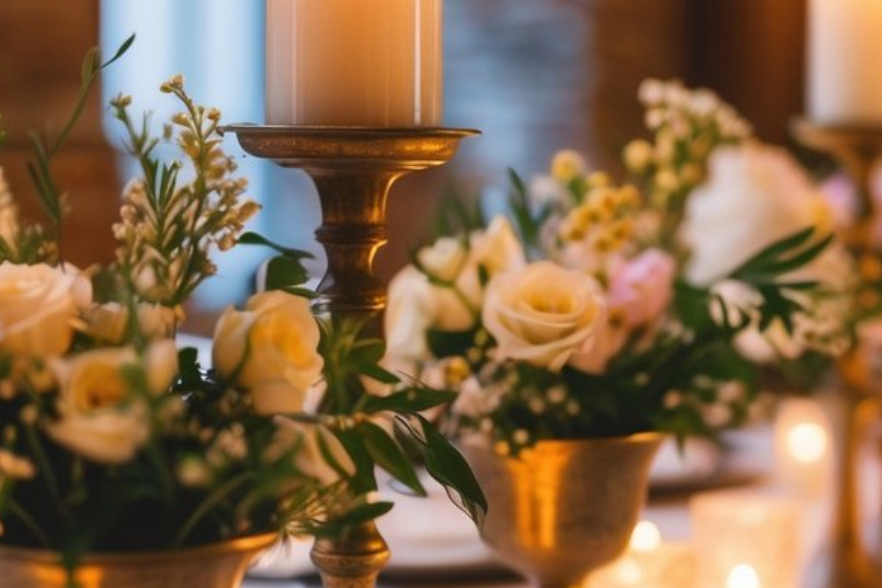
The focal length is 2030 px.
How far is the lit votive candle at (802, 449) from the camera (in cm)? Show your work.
Edge pixels: (805, 398), (805, 499)
Real size ≈ 10.6 cm
Size in pixels = 499 − 398 = 101 px
Distance = focal length × real size ÷ size in pixels = 2030 × 10.6 ÷ 101 = 213.0 cm
